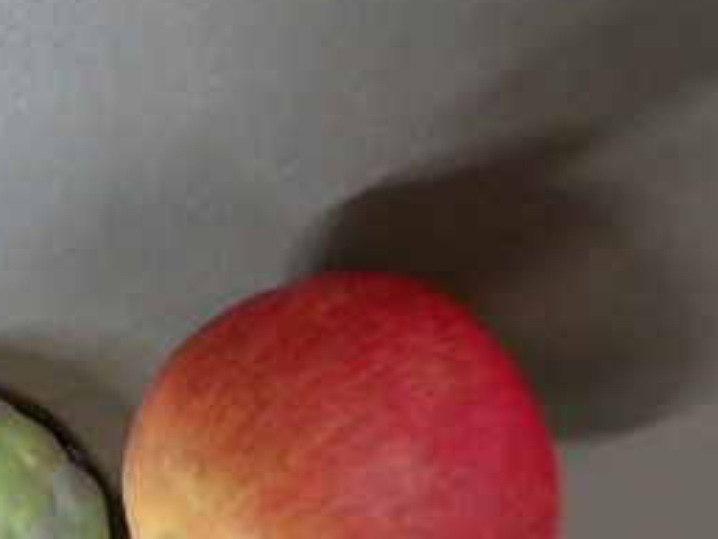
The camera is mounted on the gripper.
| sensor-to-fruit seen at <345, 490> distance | 0.17 meters |
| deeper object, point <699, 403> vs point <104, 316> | point <104, 316> |
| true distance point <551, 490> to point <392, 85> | 0.08 meters |
